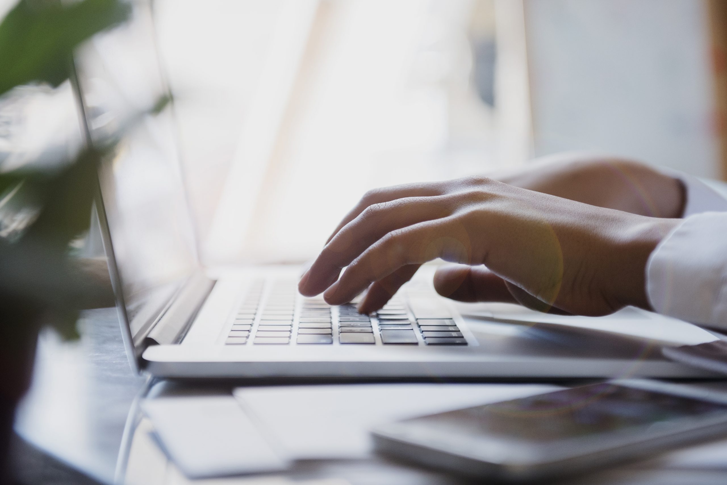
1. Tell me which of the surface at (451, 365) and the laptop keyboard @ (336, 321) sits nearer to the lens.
the surface at (451, 365)
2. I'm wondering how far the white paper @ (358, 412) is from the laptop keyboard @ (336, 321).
10.1 cm
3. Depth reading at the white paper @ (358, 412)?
25.3 cm
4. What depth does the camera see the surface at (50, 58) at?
19.0 cm
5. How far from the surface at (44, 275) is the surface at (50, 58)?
6.1 cm
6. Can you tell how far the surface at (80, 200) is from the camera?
19.0 cm
